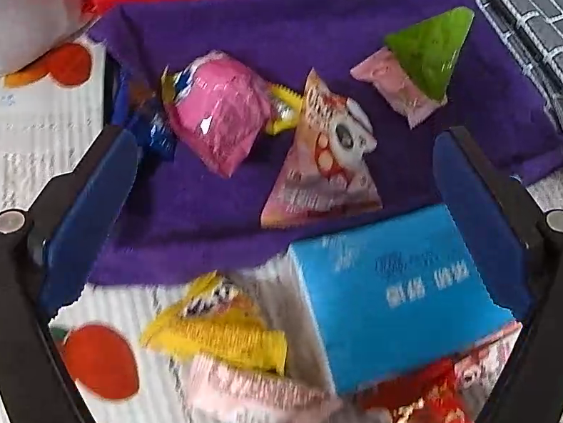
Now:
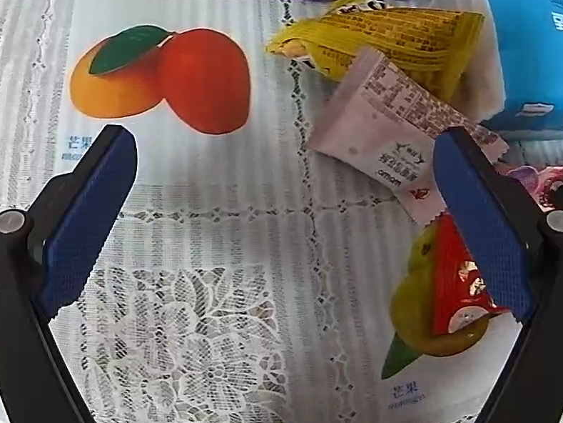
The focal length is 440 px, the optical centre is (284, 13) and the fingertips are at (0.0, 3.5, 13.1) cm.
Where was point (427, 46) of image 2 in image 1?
[245, 354]
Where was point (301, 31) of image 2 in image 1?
[158, 329]
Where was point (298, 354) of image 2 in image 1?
out of view
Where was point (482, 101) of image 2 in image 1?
[314, 383]
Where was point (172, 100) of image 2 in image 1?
[82, 379]
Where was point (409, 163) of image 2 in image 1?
[260, 419]
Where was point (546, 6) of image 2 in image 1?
[378, 287]
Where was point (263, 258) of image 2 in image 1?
out of view
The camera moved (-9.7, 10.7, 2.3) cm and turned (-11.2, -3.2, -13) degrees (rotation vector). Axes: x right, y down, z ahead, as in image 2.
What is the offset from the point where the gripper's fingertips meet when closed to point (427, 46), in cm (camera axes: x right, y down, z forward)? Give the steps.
Match in image 1: (245, 354)
Lens distortion: too large to triangulate
Depth ≈ 17.0 cm
Right of the camera ≈ 5.7 cm
Down from the camera ≈ 1.3 cm
Offset = (right, down, depth) − fingertips = (5.7, 1.3, 17.0) − (0.0, 3.5, 13.1) = (5.7, -2.2, 3.9) cm
Is that point where the fingertips would close? no
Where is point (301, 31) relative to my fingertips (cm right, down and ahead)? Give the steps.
Match in image 1: (158, 329)
Lens distortion: too large to triangulate
Depth ≈ 19.2 cm
Right of the camera = (x − centre x) × depth ÷ focal length = (301 − 284) × 19.2 ÷ 440 = 0.7 cm
Down from the camera = (y − centre y) × depth ÷ focal length = (31 − 13) × 19.2 ÷ 440 = 0.8 cm
Offset = (right, down, depth) − fingertips = (0.7, 0.8, 19.2) − (0.0, 3.5, 13.1) = (0.7, -2.7, 6.1) cm
Is that point where the fingertips would close? no
